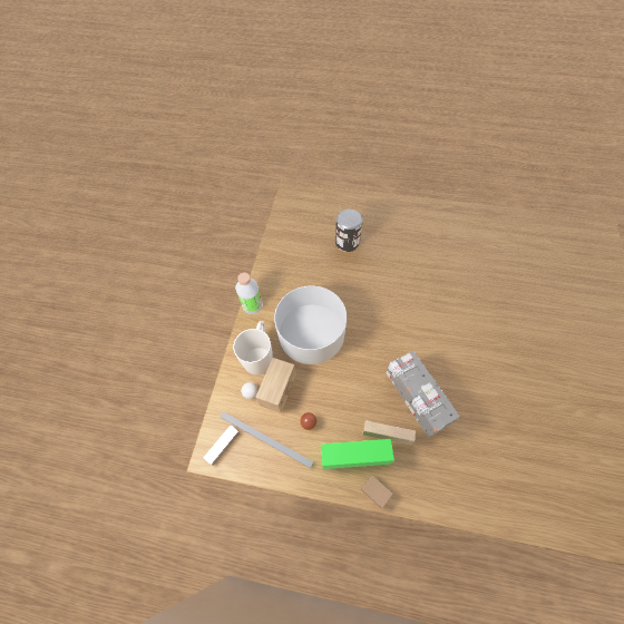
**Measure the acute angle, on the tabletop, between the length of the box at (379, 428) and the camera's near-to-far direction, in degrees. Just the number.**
75

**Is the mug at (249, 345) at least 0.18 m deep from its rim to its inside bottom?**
No

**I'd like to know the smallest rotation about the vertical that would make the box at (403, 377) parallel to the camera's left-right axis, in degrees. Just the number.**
62

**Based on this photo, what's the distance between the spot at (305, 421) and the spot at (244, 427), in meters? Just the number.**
0.15

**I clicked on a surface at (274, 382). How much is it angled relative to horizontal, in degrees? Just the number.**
0

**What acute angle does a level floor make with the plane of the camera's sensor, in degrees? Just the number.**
29

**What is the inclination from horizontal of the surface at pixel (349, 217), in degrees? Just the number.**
0

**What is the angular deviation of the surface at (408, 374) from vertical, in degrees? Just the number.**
89

